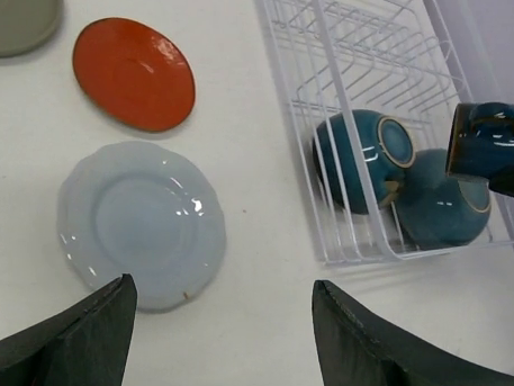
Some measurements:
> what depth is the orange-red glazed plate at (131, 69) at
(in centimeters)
42.7 centimeters.
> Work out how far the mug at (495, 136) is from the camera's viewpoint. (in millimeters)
334 millimeters or so.
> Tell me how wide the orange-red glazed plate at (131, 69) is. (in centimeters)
That'd be about 12.2 centimeters.
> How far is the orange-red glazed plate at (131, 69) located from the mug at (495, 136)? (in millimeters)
My estimate is 327 millimeters.
